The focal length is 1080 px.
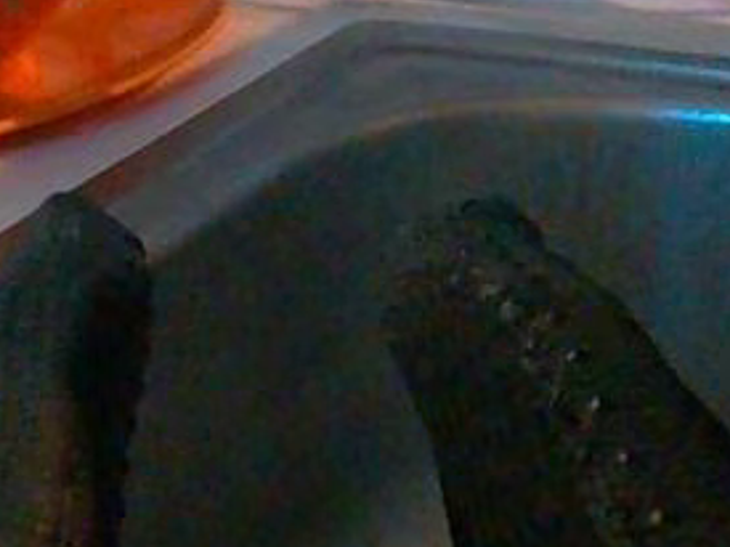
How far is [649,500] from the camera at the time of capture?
0.068 meters

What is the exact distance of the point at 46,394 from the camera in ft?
0.225

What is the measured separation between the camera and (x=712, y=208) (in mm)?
350

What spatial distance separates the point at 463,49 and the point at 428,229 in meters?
0.291

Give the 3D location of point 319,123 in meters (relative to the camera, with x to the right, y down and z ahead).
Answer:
(-0.015, -0.046, 0.327)

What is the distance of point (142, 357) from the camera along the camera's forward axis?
0.096 metres

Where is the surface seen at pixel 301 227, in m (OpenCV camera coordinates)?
(-0.019, -0.013, 0.306)

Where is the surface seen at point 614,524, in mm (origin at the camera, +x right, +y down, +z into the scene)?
(14, 15, 68)

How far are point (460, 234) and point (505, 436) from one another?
21 millimetres

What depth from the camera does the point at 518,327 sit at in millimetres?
81

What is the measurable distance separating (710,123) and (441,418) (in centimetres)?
27.5

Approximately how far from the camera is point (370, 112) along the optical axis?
33.7 centimetres

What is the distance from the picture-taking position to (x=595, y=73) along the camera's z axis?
0.362 m

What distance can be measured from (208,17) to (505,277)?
29.0 cm

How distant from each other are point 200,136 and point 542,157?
11.1cm

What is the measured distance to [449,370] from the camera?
3.61 inches

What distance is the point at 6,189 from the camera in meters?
0.277
